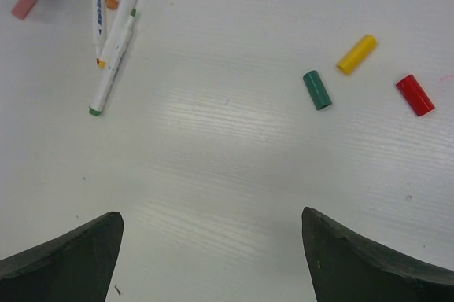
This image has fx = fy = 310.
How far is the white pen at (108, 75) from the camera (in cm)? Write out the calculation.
True span ≈ 11.0 cm
Opposite edges: (93, 115), (134, 9)
Span in pixels = sqrt((134 - 93)^2 + (115 - 9)^2) = 114 px
Depth = focal length * true span / span in pixels = 310 * 11.0 / 114 = 29.9 cm
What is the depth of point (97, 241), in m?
0.119
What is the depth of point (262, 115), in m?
0.263
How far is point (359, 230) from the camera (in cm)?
24.1
